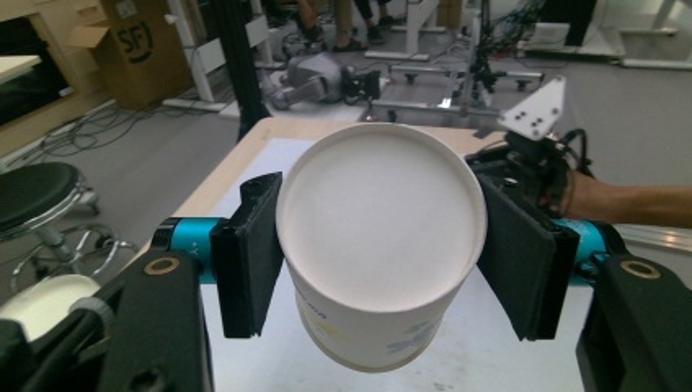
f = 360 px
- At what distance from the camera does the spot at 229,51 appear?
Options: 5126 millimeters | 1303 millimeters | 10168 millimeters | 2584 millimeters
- 1303 millimeters
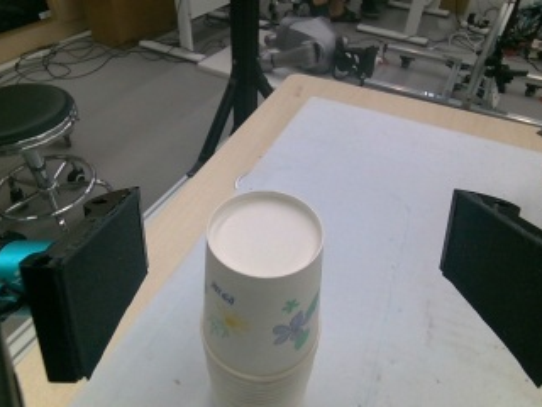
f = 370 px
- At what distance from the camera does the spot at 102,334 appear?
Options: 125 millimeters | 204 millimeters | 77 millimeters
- 77 millimeters
